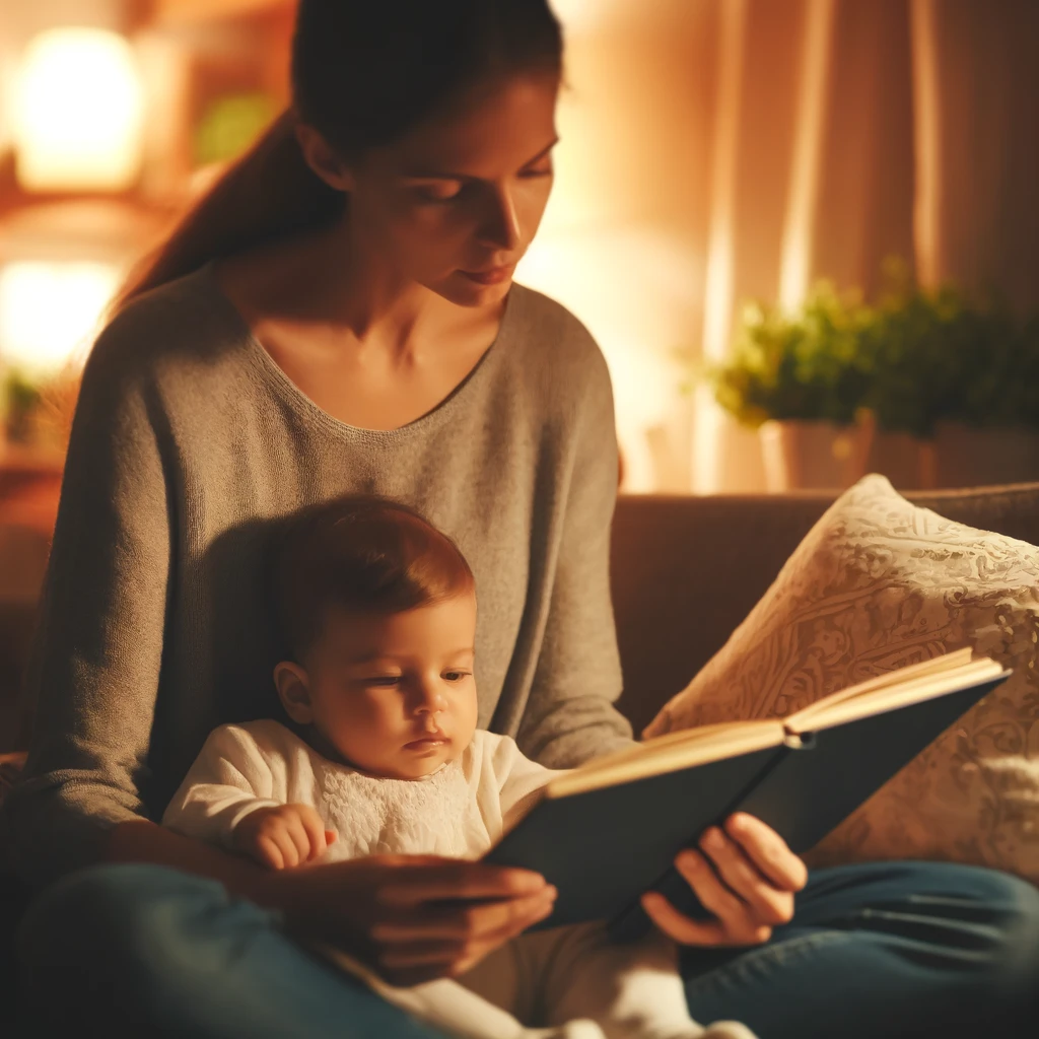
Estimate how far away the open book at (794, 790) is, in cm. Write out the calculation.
Endpoints: (487, 853), (1005, 678)
True span ≈ 38.3 cm
Span in the image = √((1005 − 487)² + (853 − 678)²) = 547 px
Focal length ≈ 1330 px
Distance = focal length × true span ÷ span in the image = 1330 × 38.3 ÷ 547 = 93.1 cm
